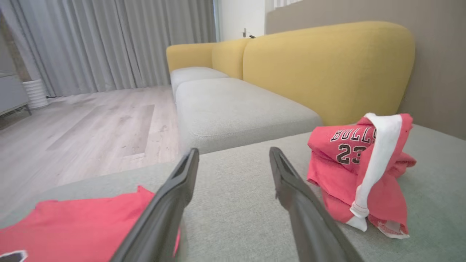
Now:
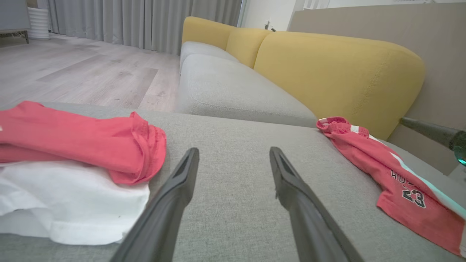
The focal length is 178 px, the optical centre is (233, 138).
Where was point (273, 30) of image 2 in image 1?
[251, 36]
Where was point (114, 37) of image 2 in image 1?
[106, 85]
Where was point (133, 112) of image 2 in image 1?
[139, 184]
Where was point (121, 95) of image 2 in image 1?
[127, 141]
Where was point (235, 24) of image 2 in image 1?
[214, 38]
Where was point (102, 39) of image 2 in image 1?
[96, 90]
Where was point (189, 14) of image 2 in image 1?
[169, 42]
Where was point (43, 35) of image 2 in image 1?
[42, 103]
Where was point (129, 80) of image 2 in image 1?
[130, 123]
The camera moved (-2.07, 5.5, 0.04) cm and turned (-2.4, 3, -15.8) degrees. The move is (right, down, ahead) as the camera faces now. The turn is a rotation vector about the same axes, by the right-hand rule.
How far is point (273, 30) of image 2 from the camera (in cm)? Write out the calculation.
Match in image 1: (251, 36)
Lens distortion: small
Without the rotation = (251, 36) rotated by (2.4, -3, 15.8) degrees = (271, 35)
Parallax in y = 35 − 30 = 5 px, too small to triangulate
Depth ≈ 193.1 cm
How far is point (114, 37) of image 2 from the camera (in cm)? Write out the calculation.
Match in image 1: (106, 85)
Lens distortion: small
Without the rotation = (106, 85) rotated by (2.4, -3, 15.8) degrees = (111, 39)
Parallax in x = 111 − 114 = -3 px, too small to triangulate
Depth ≈ 287.6 cm
